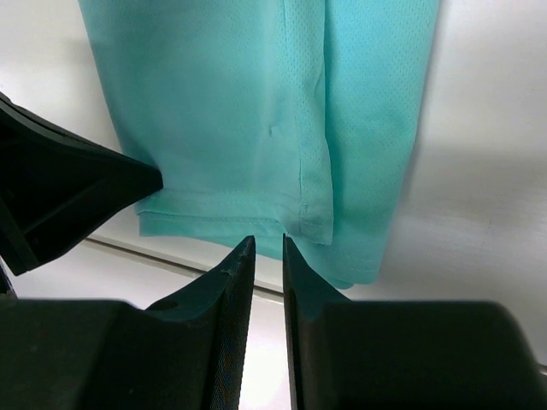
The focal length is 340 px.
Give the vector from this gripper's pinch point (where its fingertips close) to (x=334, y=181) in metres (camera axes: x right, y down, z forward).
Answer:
(0.032, -0.029, 0.016)

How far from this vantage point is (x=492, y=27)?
4.86 inches

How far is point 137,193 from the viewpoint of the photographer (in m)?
0.196

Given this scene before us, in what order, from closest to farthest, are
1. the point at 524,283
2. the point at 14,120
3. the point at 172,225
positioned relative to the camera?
the point at 14,120, the point at 524,283, the point at 172,225

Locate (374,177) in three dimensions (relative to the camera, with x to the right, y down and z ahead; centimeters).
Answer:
(4.4, -1.2, 15.7)

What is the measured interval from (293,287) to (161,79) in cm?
14.2

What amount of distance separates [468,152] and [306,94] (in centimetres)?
7.5

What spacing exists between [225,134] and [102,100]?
8.4cm

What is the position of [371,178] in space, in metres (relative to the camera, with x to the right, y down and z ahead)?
(0.042, -0.011, 0.158)

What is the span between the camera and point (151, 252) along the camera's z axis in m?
0.240

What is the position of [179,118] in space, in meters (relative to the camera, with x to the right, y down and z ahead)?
(-0.056, -0.046, 0.184)

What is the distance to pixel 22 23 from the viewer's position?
19.6 cm

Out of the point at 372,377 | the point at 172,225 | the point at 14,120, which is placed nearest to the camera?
the point at 372,377

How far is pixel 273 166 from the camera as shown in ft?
0.570

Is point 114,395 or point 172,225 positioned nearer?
point 114,395

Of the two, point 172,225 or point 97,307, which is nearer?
point 97,307

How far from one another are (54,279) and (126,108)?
197 mm

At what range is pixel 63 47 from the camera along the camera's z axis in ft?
0.635

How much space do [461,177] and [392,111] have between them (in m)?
0.043

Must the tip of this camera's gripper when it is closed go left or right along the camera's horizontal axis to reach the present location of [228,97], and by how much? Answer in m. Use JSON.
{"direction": "left", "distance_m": 0.021}

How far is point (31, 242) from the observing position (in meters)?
0.156

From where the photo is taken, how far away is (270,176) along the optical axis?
17.7cm

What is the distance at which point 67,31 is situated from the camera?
0.615ft

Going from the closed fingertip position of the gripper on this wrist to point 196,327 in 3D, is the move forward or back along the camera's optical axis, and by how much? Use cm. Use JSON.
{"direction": "back", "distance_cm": 9.4}

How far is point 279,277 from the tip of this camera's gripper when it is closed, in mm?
66

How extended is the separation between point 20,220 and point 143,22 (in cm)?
11.2

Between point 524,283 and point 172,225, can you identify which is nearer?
point 524,283
